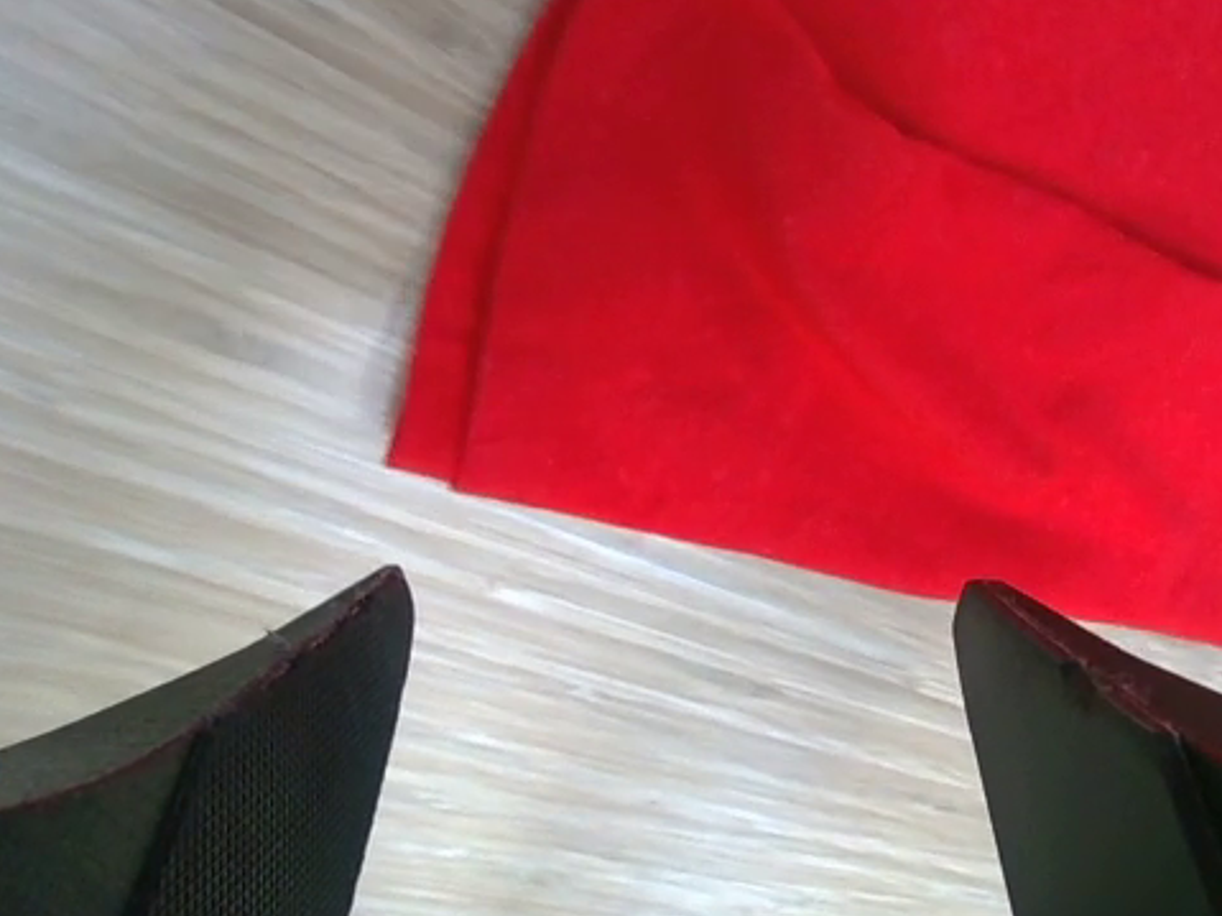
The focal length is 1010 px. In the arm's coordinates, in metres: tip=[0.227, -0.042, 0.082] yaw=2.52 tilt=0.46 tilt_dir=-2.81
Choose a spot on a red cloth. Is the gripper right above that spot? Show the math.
Red cloth: pixel (1037, 223)
Spot straight below the gripper: (599, 399)
Error right in the picture: about 0.097 m
Error up in the picture: about 0.030 m
Picture right, in the arm's axes = (cos(yaw), sin(yaw)) = (cos(2.52), sin(2.52)) = (-0.813, 0.582)
Picture up, in the arm's axes = (-sin(yaw), cos(yaw)) = (-0.582, -0.813)
Move = error right * picture right + error up * picture up = 0.097 * (-0.813, 0.582) + 0.030 * (-0.582, -0.813) = (-0.096, 0.032) m
Target = tip + move = (0.227, -0.042) + (-0.096, 0.032) = (0.131, -0.010) m
Distance to move = sqrt((-0.096)^2 + 0.032^2) = 0.101 m
Lined up (within 0.02 m)? 0.101 >= 0.02, so no
